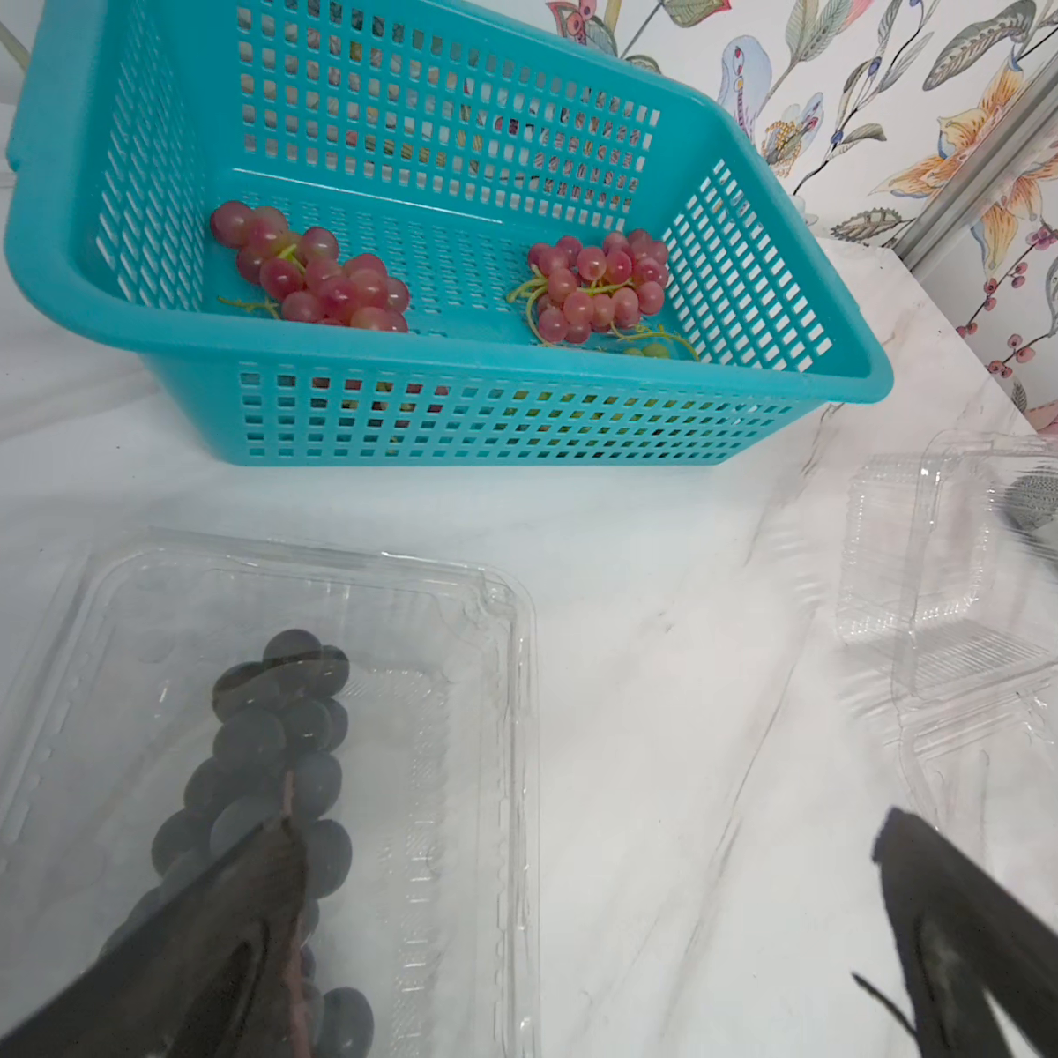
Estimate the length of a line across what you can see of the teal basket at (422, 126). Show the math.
Actual size ≈ 35.5 cm
Opposite edges: (7, 232), (808, 232)
Size in the image = 808 - 7 = 801 px
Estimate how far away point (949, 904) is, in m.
0.078
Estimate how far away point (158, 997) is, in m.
0.065
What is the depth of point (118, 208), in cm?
19.8
